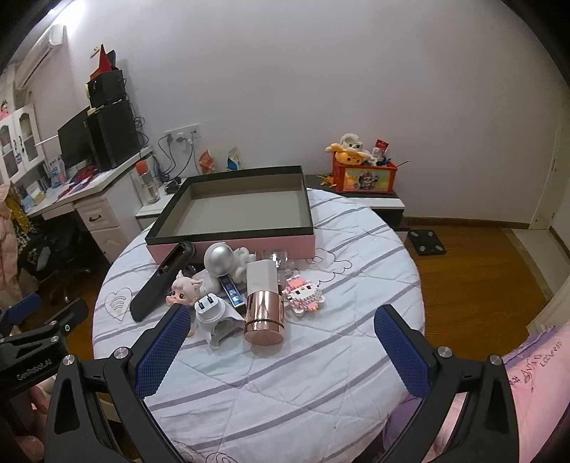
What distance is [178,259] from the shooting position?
0.296 meters

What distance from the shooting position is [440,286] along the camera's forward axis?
3.474 ft

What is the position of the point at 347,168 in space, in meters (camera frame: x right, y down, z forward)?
(0.328, -0.377, 1.012)

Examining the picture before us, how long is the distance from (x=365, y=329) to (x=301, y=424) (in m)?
0.135

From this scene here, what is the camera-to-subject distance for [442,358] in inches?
2.24

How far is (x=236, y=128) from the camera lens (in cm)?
112.1

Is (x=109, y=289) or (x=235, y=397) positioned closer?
(x=235, y=397)

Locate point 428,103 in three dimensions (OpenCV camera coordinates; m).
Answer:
(0.899, -0.858, 0.902)

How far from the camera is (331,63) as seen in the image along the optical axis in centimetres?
84.7

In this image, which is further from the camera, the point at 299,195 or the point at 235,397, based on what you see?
the point at 299,195

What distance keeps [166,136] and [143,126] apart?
0.204 m

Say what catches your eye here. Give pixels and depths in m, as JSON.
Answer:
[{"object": "apparently empty pink box", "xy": [233, 243], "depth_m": 0.327}]

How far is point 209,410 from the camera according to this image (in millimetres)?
176

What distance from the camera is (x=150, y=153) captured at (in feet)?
3.800

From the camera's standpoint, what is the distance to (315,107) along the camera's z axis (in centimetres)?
102.6

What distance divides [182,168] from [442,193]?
185.9 cm

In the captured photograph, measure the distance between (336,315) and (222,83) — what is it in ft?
4.092

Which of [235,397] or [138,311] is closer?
[235,397]
